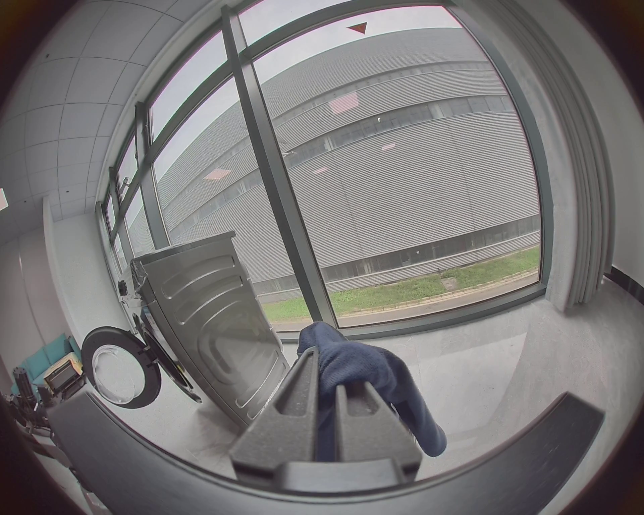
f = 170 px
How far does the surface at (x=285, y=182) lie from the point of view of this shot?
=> Roughly 87.1 cm.
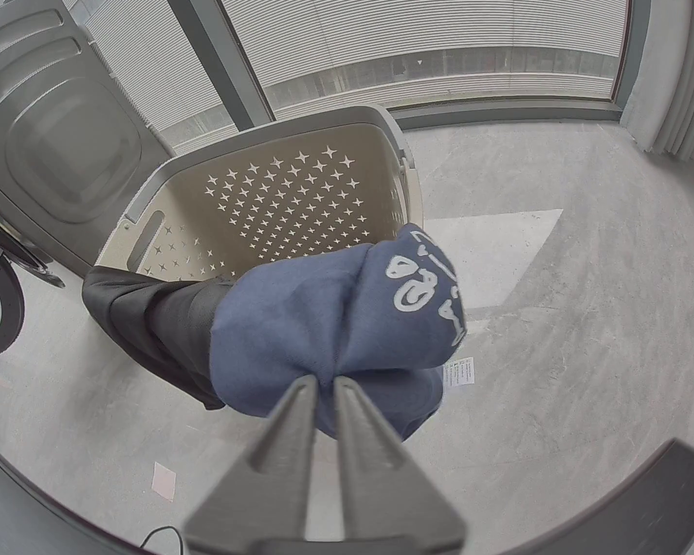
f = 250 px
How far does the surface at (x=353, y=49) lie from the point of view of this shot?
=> Roughly 59.8 cm.
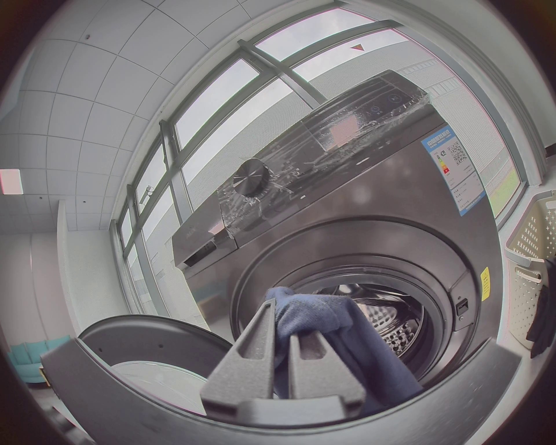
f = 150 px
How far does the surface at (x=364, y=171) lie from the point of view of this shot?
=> Roughly 16.3 cm.
